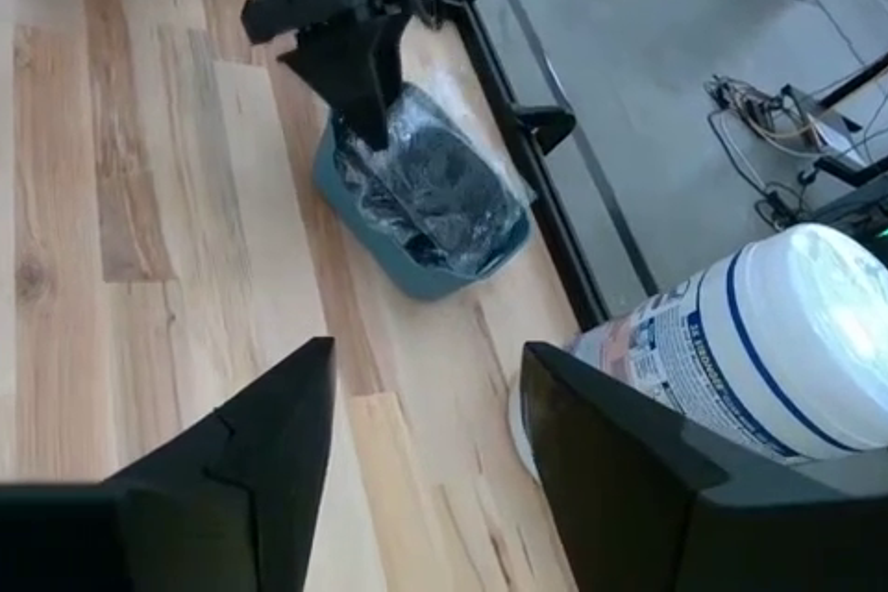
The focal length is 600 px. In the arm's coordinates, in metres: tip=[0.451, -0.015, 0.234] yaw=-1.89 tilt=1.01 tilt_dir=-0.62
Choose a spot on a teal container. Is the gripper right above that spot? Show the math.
Teal container: at (428, 283)
Going straight down, the gripper lands at: (179, 549)
Gap right in the image ≈ 0.129 m
Gap up in the image ≈ 0.169 m
Image right, in the arm's axes = (cos(yaw), sin(yaw)) = (cos(-1.89), sin(-1.89)) = (-0.314, -0.949)
Image up, in the arm's axes = (-sin(yaw), cos(yaw)) = (0.949, -0.314)
Move = gap right × image right + gap up × image up = 0.129 × (-0.314, -0.949) + 0.169 × (0.949, -0.314) = (0.120, -0.175) m
Target = tip + move = (0.451, -0.015) + (0.120, -0.175) = (0.571, -0.190) m
Distance to move = √(0.120² + (-0.175)²) = 0.212 m
Lined up (within 0.02 m)? 0.212 ≥ 0.02, so no
